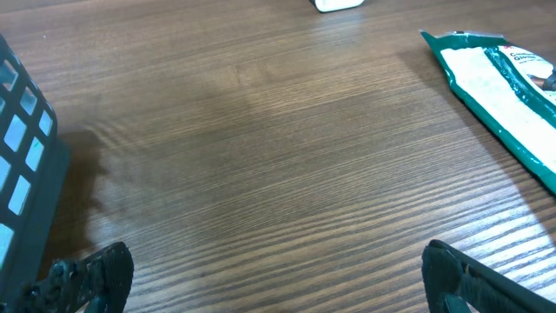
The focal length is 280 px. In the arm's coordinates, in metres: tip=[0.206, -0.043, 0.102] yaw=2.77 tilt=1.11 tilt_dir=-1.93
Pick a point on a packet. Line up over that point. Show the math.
Packet: pixel (500, 76)
Going straight down, the gripper lands: below the picture
Offset right in the picture ~ 0.240 m
Offset up in the picture ~ 0.227 m
Picture right, in the arm's axes = (cos(yaw), sin(yaw)) = (cos(2.77), sin(2.77)) = (-0.932, 0.363)
Picture up, in the arm's axes = (-sin(yaw), cos(yaw)) = (-0.363, -0.932)
Move = offset right * picture right + offset up * picture up = 0.240 * (-0.932, 0.363) + 0.227 * (-0.363, -0.932) = (-0.306, -0.124) m
Goal = tip + move = (0.206, -0.043) + (-0.306, -0.124) = (-0.100, -0.167) m
Length of the move = sqrt((-0.306)**2 + (-0.124)**2) = 0.330 m
Lined up before moving (within 0.02 m)? 0.330 >= 0.02, so no
